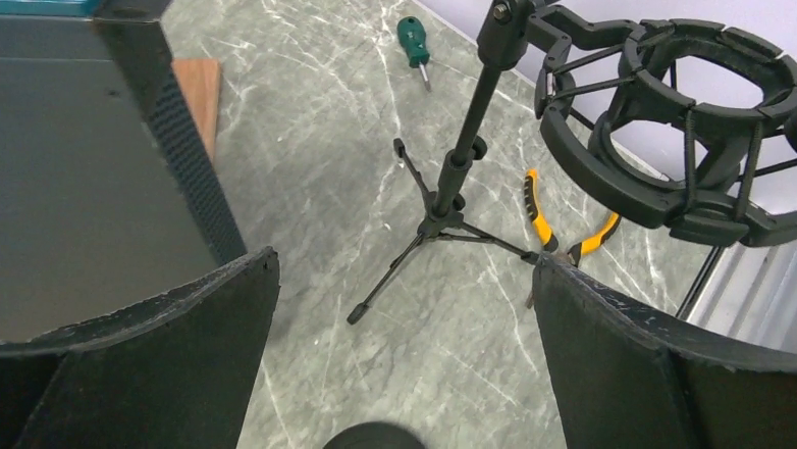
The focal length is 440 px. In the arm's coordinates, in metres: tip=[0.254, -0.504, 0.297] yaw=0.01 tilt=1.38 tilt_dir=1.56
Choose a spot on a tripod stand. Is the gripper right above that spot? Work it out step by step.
Tripod stand: at (457, 163)
Where the gripper would land: (376, 369)
Offset right in the image ≈ 0.043 m
Offset up in the image ≈ 0.117 m
Image right, in the arm's axes = (cos(yaw), sin(yaw)) = (cos(0.01), sin(0.01)) = (1.000, 0.010)
Image up, in the arm's axes = (-sin(yaw), cos(yaw)) = (-0.010, 1.000)
Move = offset right × image right + offset up × image up = 0.043 × (1.000, 0.010) + 0.117 × (-0.010, 1.000) = (0.042, 0.117) m
New position = tip + move = (0.254, -0.504) + (0.042, 0.117) = (0.296, -0.387) m
Distance to move = √(0.042² + 0.117²) = 0.124 m
Lined up (within 0.02 m)? 0.124 ≥ 0.02, so no
